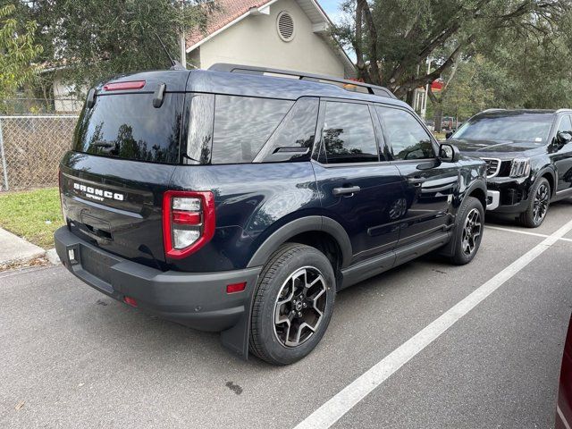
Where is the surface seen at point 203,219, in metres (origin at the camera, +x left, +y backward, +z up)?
(0.46, -2.39, -0.03)

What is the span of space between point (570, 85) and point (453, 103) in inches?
620

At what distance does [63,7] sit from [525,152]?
9.68m

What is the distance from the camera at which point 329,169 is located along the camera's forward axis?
10.2ft

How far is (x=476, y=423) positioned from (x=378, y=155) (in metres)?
2.06

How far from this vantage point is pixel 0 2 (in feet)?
31.0

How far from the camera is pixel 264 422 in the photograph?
2.41 m

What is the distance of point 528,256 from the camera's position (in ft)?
17.7

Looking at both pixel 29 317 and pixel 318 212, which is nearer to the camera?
pixel 318 212

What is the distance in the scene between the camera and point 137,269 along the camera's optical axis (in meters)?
2.59

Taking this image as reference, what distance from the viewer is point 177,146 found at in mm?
2486

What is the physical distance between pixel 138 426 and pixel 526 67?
18.3 m

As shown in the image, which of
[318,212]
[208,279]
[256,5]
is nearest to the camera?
[208,279]

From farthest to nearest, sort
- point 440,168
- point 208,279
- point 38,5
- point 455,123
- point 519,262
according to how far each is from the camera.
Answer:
point 455,123 → point 38,5 → point 519,262 → point 440,168 → point 208,279

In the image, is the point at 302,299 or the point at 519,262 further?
the point at 519,262

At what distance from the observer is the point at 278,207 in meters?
2.69

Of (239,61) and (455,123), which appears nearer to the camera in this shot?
(239,61)

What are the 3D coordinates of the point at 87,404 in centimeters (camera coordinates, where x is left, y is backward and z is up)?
(117, -254, -111)

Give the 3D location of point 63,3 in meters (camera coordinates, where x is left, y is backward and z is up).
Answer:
(4.95, -9.66, 4.71)

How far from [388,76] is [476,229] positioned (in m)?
12.9

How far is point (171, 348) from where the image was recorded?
3.18 metres

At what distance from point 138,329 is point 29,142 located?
6.56m

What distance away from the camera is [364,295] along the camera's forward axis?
4184 mm
